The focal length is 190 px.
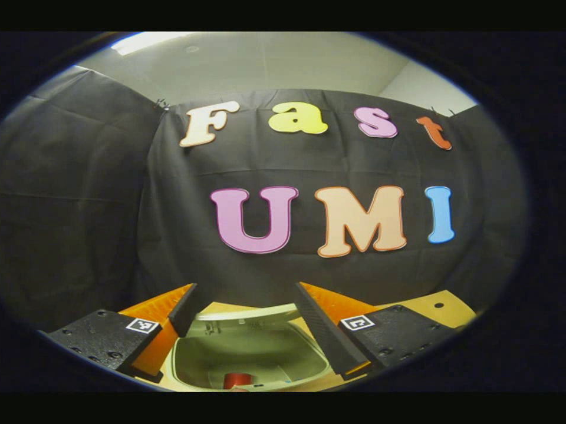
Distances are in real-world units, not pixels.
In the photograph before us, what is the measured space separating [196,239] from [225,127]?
1.822ft

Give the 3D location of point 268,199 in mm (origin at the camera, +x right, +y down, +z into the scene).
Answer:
(-48, -46, 625)

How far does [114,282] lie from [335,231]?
0.84 metres

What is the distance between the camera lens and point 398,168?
615 mm

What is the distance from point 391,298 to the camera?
624 millimetres

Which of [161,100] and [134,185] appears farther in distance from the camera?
[161,100]

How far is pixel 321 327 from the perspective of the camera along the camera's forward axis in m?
0.08

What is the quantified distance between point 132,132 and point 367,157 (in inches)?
38.46

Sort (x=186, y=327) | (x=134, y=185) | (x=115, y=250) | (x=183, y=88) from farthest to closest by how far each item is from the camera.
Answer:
(x=183, y=88) > (x=134, y=185) > (x=115, y=250) > (x=186, y=327)

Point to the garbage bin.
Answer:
[249, 360]

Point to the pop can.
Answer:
(236, 378)

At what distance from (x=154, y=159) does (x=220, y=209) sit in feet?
1.46

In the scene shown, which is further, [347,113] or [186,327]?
[347,113]

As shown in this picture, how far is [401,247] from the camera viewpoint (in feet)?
1.95

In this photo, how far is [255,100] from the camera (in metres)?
0.72

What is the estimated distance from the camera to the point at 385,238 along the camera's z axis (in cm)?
59.6

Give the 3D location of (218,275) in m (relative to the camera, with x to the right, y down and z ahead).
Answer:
(-0.252, 0.294, 0.677)

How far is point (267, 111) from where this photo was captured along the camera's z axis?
704mm

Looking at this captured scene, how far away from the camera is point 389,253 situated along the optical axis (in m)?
0.60
